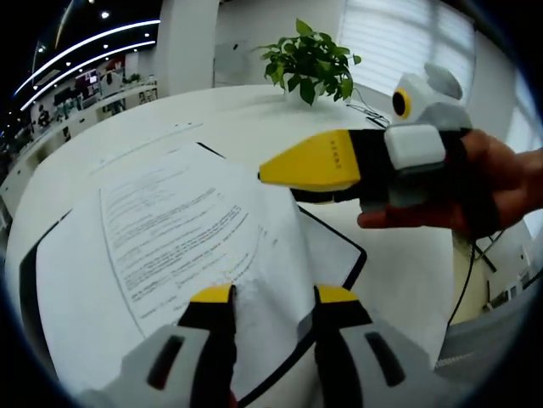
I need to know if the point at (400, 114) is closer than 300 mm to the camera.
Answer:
Yep
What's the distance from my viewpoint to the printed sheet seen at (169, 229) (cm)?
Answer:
14.9
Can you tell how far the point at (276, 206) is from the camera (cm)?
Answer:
18.8
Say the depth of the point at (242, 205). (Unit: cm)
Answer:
18.4
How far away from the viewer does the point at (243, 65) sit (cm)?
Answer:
231.6
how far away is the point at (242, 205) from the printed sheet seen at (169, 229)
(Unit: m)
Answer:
0.079
